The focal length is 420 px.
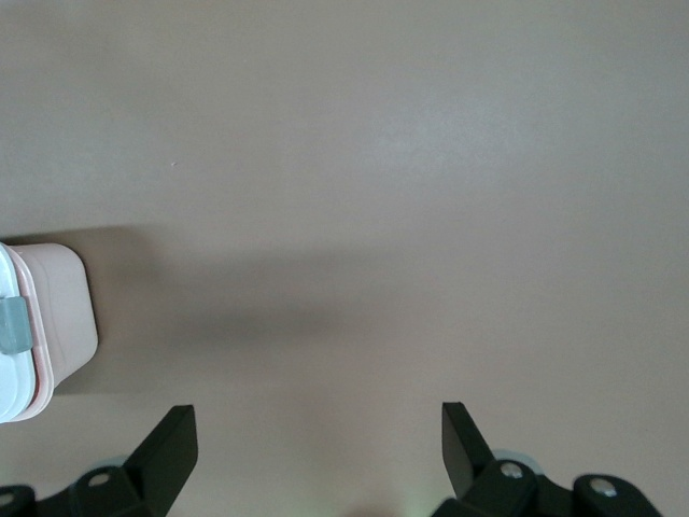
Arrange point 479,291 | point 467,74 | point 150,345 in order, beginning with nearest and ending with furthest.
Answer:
point 467,74 → point 479,291 → point 150,345

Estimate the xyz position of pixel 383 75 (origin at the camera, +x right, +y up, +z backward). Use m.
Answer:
(0.049, 0.247, -0.557)

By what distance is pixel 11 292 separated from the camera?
490 millimetres

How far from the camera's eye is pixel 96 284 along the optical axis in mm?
639

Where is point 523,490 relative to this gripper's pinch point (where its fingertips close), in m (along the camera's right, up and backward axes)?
(0.053, 0.005, 0.065)

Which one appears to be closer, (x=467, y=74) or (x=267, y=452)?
(x=467, y=74)

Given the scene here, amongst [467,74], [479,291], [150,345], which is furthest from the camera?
[150,345]

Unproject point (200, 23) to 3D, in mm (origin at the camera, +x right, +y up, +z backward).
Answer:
(-199, 322, -561)

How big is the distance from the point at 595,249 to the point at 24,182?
0.838 meters

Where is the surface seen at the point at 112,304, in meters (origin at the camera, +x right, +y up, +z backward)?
(-0.364, -0.068, -0.643)

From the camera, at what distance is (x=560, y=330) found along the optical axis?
1.969 feet

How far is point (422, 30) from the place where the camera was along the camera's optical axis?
1.784ft

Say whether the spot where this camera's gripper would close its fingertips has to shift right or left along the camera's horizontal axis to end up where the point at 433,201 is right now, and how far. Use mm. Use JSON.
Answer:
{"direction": "right", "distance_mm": 131}

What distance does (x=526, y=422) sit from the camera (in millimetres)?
628

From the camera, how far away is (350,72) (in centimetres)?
55.9

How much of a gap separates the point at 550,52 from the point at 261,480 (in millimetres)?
765

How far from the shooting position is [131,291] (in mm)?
637

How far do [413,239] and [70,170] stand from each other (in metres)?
0.515

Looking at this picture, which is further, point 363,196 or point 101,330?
point 101,330

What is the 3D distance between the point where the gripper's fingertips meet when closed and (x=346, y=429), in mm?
529

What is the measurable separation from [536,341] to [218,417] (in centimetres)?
50.5

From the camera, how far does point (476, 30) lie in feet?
1.767

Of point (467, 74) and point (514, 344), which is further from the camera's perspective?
point (514, 344)

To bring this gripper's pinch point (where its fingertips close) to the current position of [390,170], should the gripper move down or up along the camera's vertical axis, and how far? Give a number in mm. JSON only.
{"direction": "up", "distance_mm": 184}

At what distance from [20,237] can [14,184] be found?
0.261 ft

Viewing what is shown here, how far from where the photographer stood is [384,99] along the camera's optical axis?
1.844ft

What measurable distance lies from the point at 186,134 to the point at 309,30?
0.222 m
